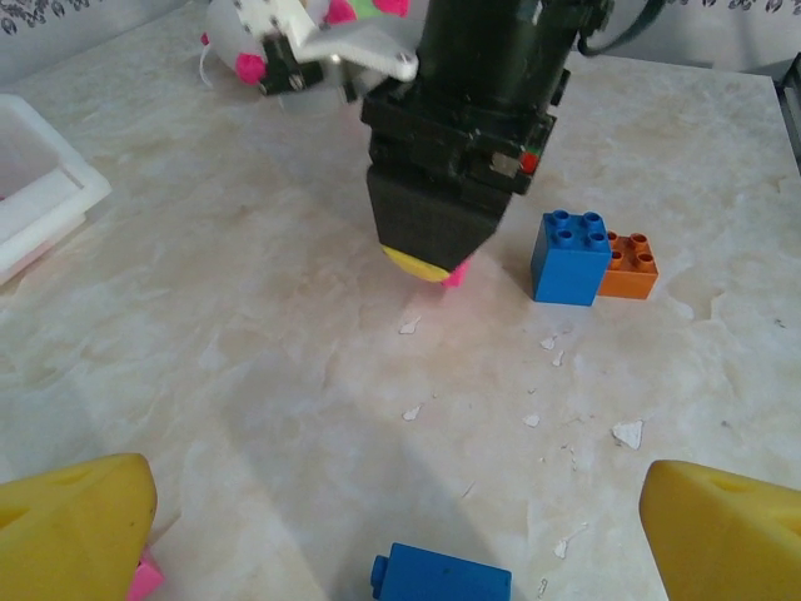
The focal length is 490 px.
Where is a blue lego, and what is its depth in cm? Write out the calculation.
Pixel: (441, 580)
Endpoints: (372, 571), (510, 571)
Span in pixels = 510 − 372 = 138 px
True span ≈ 4.3 cm
Depth = focal length × true span / span in pixels = 490 × 4.3 / 138 = 15.3 cm
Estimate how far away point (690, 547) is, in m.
0.080
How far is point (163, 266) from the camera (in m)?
0.299
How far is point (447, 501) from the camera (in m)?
0.199
